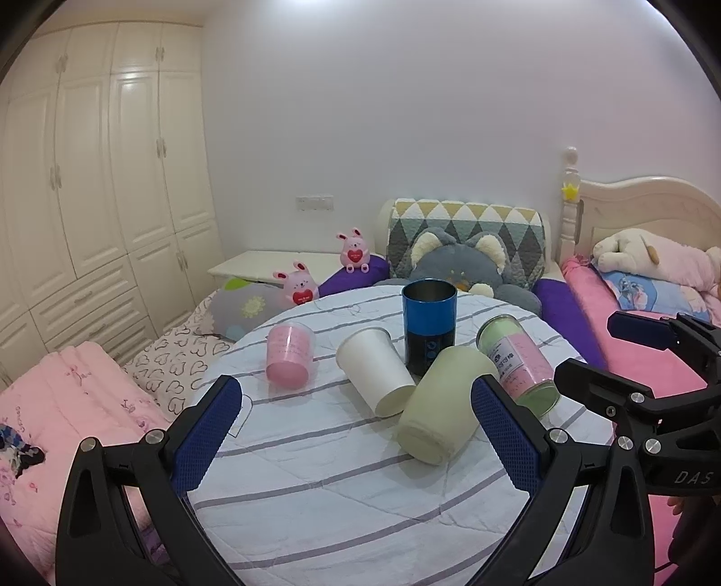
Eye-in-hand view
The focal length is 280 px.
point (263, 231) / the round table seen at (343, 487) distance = 175.3cm
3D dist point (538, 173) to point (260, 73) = 163.2cm
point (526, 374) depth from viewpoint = 23.1cm
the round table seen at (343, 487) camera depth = 20.6cm
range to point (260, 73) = 122.2cm
